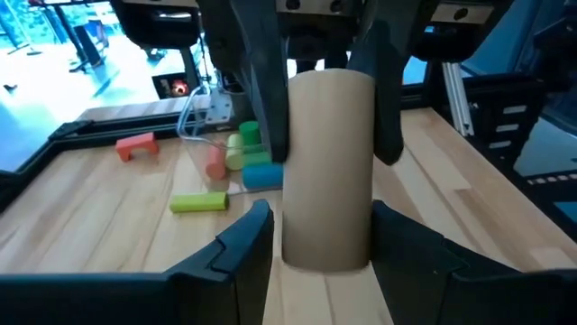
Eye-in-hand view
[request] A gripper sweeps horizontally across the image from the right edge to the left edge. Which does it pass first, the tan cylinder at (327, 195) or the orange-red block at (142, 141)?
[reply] the tan cylinder
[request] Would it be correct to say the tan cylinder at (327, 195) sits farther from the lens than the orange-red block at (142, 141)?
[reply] no
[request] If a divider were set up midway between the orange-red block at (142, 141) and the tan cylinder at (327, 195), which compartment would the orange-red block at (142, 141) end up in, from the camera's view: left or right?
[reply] left
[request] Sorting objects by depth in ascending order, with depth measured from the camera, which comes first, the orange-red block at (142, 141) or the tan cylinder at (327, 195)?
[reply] the tan cylinder
